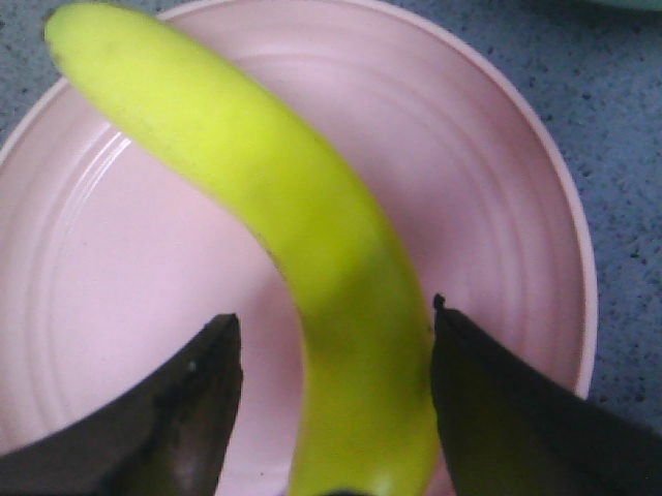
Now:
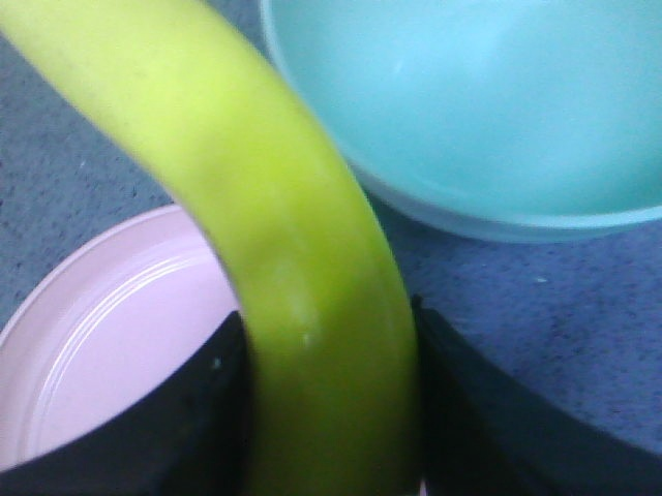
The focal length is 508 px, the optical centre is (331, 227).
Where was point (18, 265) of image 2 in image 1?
[24, 90]
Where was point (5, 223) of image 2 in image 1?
[8, 47]
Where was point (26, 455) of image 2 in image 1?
[35, 305]
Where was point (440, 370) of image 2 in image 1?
on the gripper
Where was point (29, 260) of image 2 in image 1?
[36, 87]
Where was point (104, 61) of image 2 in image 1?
moved
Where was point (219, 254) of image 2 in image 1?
moved
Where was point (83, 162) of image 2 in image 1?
out of view
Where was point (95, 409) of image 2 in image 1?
[117, 255]
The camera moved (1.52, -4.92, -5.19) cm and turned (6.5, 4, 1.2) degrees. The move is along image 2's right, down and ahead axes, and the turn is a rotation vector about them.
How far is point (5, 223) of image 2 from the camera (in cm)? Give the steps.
Match in image 1: (8, 47)
Lens distortion: small
Corrected for the turn = (8, 47) rotated by (-6.5, -4, -1.2) degrees = (-36, 110)
Disparity in y = 110 - 223 = -113 px
Pixels from centre = 110 - 227 = -117 px
Depth = (focal length * move down - pixels from centre * move ahead) / disparity = (508 * (-4.92) - (-117) * (-5.19)) / (-113) = (-2499.36 - 607.23) / (-113) = -3106.59 / (-113) = 27.5 cm
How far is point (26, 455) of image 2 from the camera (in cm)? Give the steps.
Match in image 1: (35, 305)
Lens distortion: small
Corrected for the turn = (35, 305) rotated by (-6.5, -4, -1.2) degrees = (-21, 377)
Disparity in y = 377 - 455 = -78 px
Pixels from centre = 377 - 227 = 150 px
Depth = (focal length * move down - pixels from centre * move ahead) / disparity = (508 * (-4.92) - 150 * (-5.19)) / (-78) = (-2499.36 - (-778.5)) / (-78) = -1720.86 / (-78) = 22.1 cm
